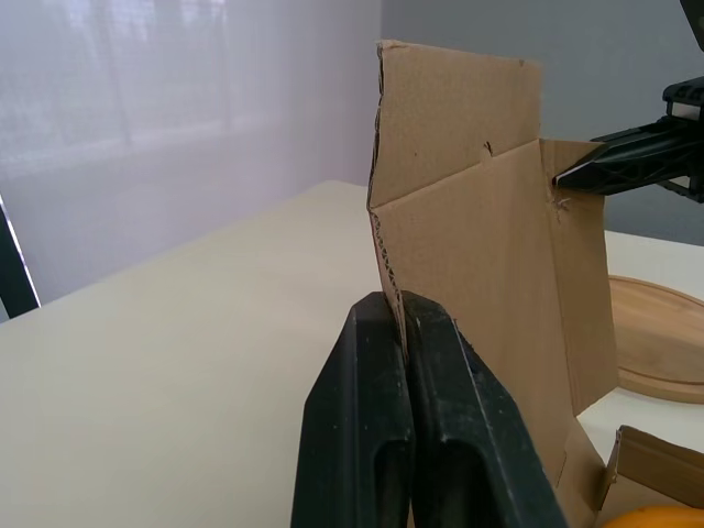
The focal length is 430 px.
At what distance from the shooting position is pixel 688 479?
221 millimetres

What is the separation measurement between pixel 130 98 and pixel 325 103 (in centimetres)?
36.7

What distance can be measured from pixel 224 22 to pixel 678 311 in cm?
68.9

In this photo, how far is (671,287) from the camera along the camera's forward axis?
1.499 ft

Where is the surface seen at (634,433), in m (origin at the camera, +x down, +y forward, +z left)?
(0.092, 0.231, -0.152)

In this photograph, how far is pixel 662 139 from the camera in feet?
0.736

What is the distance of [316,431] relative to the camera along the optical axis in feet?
0.197

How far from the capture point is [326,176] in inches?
34.57

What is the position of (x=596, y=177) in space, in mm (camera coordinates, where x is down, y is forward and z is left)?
(-46, 228, -129)

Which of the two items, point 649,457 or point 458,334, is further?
point 649,457

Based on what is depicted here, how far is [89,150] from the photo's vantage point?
0.544m

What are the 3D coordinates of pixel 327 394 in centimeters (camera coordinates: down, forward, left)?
(1.9, 6.4, 0.4)

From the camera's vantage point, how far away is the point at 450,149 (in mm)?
123

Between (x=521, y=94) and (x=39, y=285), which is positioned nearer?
(x=521, y=94)

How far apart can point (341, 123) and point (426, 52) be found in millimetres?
805

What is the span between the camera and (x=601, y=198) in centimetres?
23.6

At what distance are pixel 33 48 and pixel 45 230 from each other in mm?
204

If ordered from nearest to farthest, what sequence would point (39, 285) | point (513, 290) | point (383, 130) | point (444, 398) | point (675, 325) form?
point (444, 398) < point (383, 130) < point (513, 290) < point (675, 325) < point (39, 285)

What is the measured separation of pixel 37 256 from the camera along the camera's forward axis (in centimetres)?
52.6

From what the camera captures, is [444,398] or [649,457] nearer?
[444,398]

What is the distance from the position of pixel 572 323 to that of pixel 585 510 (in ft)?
0.330

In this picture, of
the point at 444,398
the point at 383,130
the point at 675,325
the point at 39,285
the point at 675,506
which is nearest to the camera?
the point at 444,398

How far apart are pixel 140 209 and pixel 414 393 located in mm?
638
